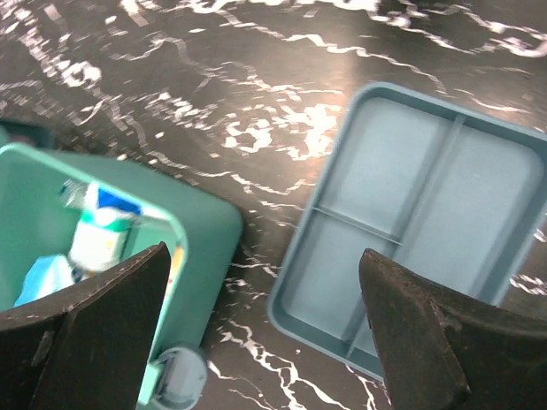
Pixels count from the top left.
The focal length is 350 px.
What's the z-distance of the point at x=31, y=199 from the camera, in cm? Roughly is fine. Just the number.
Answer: 27
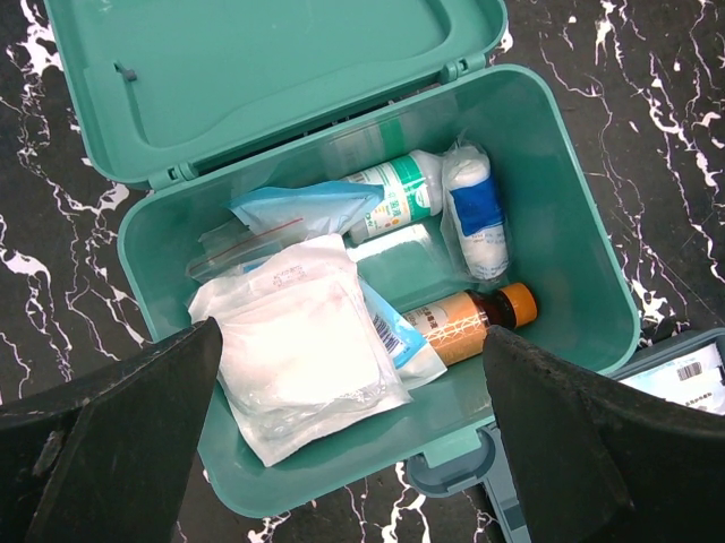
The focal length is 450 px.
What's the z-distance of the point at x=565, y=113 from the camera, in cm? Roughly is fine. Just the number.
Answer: 34
